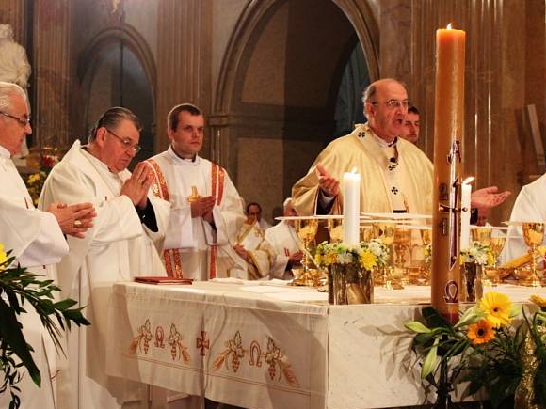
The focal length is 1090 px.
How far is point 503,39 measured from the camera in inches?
330

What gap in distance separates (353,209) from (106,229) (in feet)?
5.29

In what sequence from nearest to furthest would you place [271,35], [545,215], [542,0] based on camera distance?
[545,215] → [542,0] → [271,35]

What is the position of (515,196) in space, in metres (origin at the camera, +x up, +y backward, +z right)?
(0.06, -8.36, 1.86)

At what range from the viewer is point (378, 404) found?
10.0 feet

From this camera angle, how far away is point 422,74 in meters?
8.90

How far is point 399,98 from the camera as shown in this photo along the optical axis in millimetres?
4667

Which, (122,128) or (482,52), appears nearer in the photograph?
(122,128)

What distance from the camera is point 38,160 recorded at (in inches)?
552

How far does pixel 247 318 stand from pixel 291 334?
0.26 metres

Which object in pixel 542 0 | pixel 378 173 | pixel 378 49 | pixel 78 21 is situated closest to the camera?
pixel 378 173

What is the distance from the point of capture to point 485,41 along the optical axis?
8449 mm

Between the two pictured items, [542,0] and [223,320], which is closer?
[223,320]

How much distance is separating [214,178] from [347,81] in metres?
10.1

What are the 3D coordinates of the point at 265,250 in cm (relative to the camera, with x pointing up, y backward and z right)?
(-27, -638, -4)

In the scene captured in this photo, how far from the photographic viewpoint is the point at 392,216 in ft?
12.8

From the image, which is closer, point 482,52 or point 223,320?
point 223,320

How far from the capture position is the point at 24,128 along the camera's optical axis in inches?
179

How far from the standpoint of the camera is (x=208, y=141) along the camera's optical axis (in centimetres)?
1266

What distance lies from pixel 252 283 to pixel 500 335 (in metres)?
1.19

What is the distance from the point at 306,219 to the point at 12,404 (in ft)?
4.25

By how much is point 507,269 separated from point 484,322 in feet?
3.86

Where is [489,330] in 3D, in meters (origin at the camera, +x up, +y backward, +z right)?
(-0.35, -3.05, 0.61)
